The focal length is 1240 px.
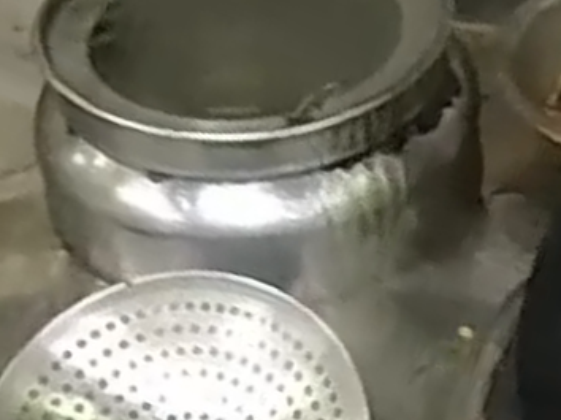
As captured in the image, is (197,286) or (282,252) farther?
(282,252)

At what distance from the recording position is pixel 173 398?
84.2 cm

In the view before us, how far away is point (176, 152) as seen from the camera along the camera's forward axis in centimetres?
94.2

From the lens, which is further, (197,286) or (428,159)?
(428,159)

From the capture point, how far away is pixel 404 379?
2.857 ft

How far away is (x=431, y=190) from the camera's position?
97.5cm

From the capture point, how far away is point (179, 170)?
0.918m

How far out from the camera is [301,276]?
96.7 cm

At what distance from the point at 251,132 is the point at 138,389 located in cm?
20.6

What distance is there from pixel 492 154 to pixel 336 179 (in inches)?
9.44

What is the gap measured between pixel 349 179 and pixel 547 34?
0.916 ft

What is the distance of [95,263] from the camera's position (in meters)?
1.042

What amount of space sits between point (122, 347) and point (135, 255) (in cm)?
18.3

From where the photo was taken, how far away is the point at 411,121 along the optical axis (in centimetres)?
94.8

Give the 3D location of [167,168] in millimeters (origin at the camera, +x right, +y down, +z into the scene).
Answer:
(-82, -30, 909)

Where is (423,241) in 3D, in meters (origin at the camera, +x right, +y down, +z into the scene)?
(0.114, 0.025, 0.982)

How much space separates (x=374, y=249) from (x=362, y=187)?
1.87 inches

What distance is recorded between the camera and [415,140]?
3.162 ft

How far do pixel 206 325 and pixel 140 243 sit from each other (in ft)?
0.517

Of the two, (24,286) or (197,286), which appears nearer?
(197,286)

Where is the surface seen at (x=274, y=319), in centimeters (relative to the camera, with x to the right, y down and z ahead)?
(-0.4, 7.3, 82.6)
